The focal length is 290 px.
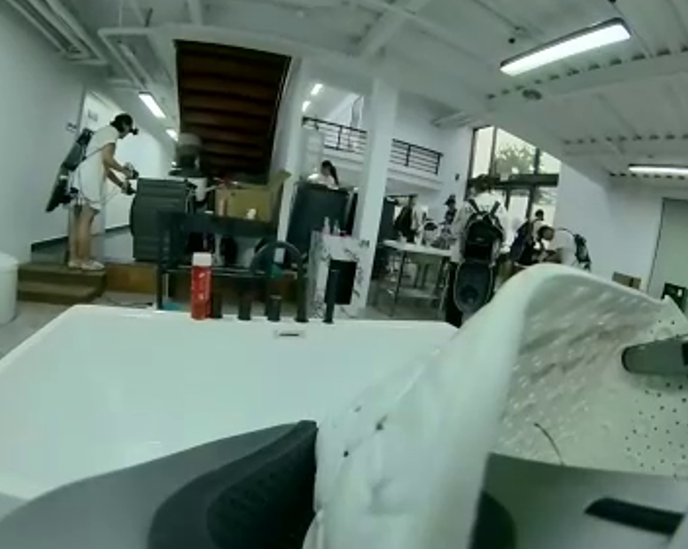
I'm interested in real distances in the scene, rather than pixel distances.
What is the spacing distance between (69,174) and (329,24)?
2758mm

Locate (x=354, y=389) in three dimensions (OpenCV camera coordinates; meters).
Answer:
(0.029, 0.277, 0.682)

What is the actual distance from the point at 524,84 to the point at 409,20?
1541 millimetres

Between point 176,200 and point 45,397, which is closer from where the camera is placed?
point 45,397

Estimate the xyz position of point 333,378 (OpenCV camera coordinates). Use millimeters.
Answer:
(-24, 260, 714)

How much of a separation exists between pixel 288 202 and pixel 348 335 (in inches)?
90.08

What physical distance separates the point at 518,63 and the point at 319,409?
9.469 ft

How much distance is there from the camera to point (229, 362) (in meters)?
0.678

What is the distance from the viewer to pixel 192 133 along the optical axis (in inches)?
134.53

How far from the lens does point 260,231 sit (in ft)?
7.718

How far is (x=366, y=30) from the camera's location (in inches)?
94.56

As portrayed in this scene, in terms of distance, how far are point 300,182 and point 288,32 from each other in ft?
5.145

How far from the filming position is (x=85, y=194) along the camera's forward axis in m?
1.996

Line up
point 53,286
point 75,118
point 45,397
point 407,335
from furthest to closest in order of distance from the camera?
point 75,118 > point 53,286 > point 407,335 > point 45,397

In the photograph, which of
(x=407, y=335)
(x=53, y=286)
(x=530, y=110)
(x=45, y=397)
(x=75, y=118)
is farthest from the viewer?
(x=530, y=110)

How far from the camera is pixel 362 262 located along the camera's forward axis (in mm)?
2695

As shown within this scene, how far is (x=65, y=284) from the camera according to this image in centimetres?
193.3

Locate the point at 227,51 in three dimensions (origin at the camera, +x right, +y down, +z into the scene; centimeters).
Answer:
(-117.1, -238.1, 255.8)

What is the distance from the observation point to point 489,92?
3171 millimetres

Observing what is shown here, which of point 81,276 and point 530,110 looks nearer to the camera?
point 81,276

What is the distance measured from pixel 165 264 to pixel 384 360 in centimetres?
219.9

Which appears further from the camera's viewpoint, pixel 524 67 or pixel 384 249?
pixel 384 249

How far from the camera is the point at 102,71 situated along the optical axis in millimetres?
2688
